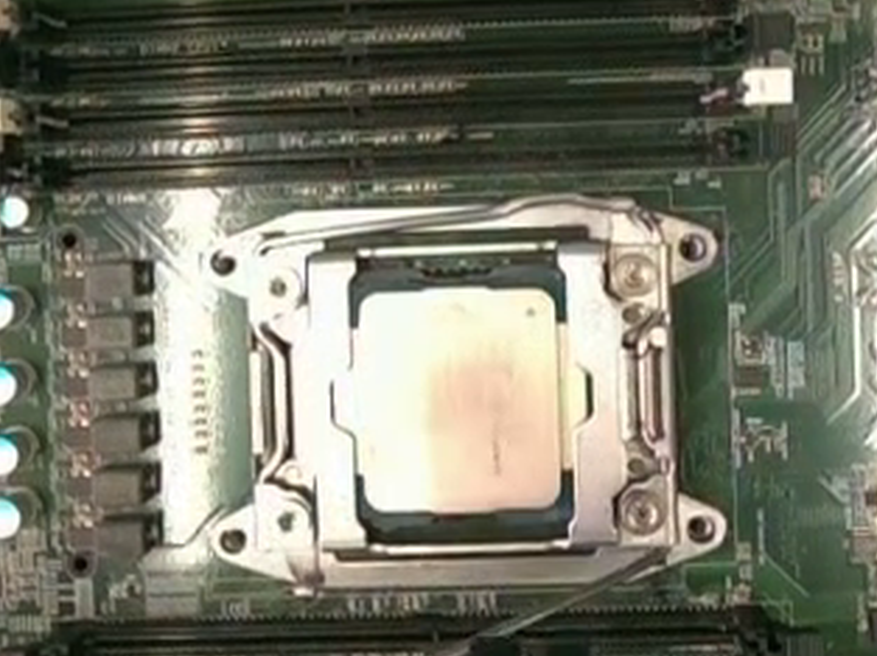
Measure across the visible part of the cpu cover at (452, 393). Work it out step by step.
Real size ≈ 8.2 cm
Opposite edges: (253, 397), (673, 389)
Size in pixels = √((673 − 253)² + (397 − 389)²) = 420 px
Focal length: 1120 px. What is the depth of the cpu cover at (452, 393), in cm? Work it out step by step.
Depth = focal length × real size ÷ size in pixels = 1120 × 8.2 ÷ 420 = 21.9 cm
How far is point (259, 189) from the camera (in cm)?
22.5
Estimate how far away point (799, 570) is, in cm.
22.1
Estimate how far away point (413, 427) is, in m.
0.22
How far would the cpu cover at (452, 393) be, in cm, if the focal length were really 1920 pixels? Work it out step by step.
Depth = focal length × real size ÷ size in pixels = 1920 × 8.2 ÷ 420 = 37.5 cm
